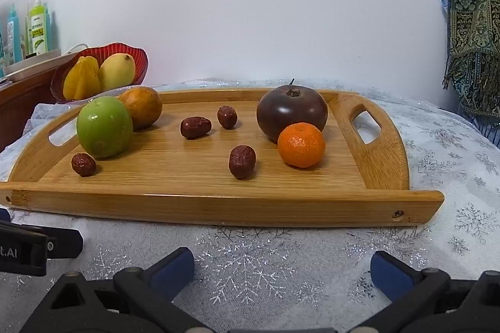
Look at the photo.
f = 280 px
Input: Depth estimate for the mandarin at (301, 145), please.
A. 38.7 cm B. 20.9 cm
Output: B
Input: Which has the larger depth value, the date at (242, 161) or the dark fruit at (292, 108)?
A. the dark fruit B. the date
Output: A
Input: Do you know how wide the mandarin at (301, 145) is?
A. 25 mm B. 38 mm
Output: B
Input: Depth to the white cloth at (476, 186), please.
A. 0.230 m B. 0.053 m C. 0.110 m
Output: A
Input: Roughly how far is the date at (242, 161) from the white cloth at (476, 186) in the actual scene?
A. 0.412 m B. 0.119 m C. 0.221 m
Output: C
